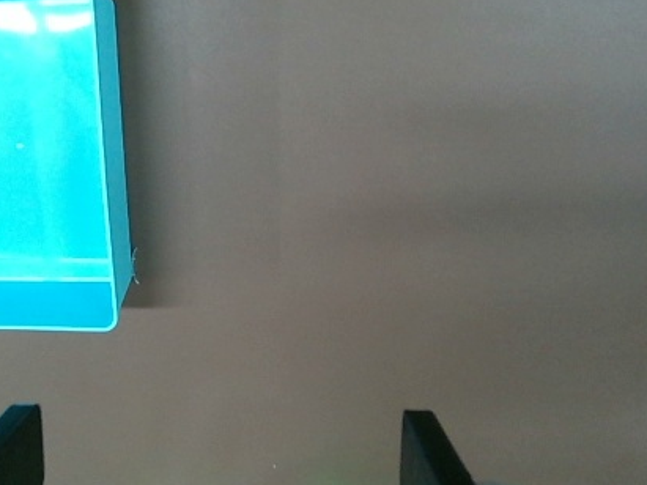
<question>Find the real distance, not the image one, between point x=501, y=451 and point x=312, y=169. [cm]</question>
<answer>around 41 centimeters</answer>
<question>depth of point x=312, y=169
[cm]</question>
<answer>around 63 centimeters</answer>
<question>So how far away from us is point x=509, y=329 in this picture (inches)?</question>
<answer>around 28 inches</answer>
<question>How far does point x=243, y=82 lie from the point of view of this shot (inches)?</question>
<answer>around 24 inches</answer>
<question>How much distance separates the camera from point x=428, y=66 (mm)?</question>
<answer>around 607 millimeters</answer>
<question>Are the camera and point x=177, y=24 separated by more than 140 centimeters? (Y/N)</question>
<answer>N</answer>
